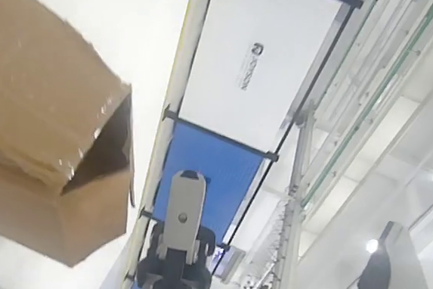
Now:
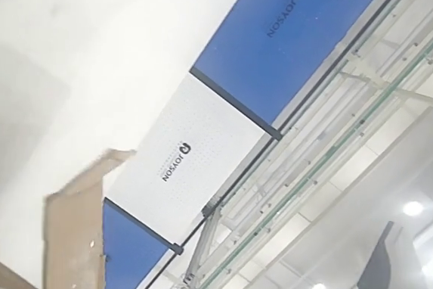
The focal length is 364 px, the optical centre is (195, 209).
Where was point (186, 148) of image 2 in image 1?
[258, 49]
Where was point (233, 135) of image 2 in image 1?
[307, 18]
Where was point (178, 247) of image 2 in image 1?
[272, 154]
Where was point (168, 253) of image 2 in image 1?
[263, 163]
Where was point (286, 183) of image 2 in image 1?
[383, 63]
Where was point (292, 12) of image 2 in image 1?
out of view
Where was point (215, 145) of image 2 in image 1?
[289, 37]
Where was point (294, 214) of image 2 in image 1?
[398, 97]
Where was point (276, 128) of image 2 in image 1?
out of view
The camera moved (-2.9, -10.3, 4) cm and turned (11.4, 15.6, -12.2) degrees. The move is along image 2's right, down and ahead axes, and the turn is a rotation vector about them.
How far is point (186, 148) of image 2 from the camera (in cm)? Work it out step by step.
Match in image 1: (258, 49)
Lens distortion: small
Without the rotation = (258, 49) rotated by (-11.4, -15.6, 12.2) degrees = (180, 137)
Shift in y = 137 - 148 = -11 px
Pixels from centre = 137 - 209 = -72 px
Depth = (focal length * move down - pixels from centre * move ahead) / shift = (364 * (-10.3) - (-72) * 4) / (-11) = (-3749.2 - (-288)) / (-11) = -3461.2 / (-11) = 314.7 cm
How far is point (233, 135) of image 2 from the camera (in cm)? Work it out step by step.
Match in image 1: (307, 18)
Lens distortion: small
Without the rotation = (307, 18) rotated by (-11.4, -15.6, 12.2) degrees = (227, 124)
Shift in y = 124 - 135 = -11 px
Pixels from centre = 124 - 209 = -85 px
Depth = (focal length * move down - pixels from centre * move ahead) / shift = (364 * (-10.3) - (-85) * 4) / (-11) = (-3749.2 - (-340)) / (-11) = -3409.2 / (-11) = 309.9 cm
